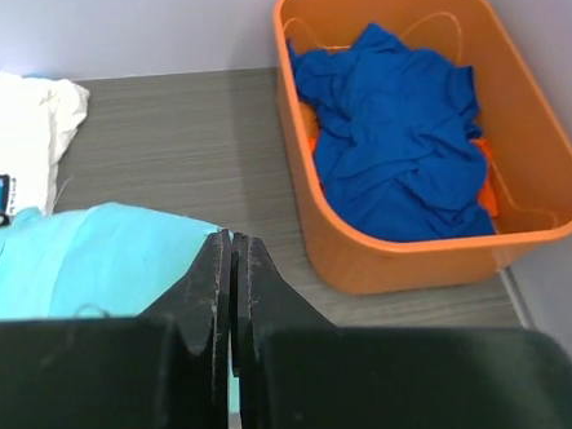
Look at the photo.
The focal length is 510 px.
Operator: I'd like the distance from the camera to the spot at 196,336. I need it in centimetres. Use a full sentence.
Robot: The spot at 196,336 is at a depth of 7.4 cm.
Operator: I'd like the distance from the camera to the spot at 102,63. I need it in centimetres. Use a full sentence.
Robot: The spot at 102,63 is at a depth of 69.5 cm.
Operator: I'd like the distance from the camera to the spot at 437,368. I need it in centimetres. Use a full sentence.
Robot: The spot at 437,368 is at a depth of 3.4 cm.
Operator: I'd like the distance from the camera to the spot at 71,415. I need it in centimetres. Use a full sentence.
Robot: The spot at 71,415 is at a depth of 3.0 cm.
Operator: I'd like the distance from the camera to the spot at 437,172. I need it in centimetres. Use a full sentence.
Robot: The spot at 437,172 is at a depth of 60.4 cm.
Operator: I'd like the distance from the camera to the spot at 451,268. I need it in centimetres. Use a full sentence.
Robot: The spot at 451,268 is at a depth of 52.1 cm.
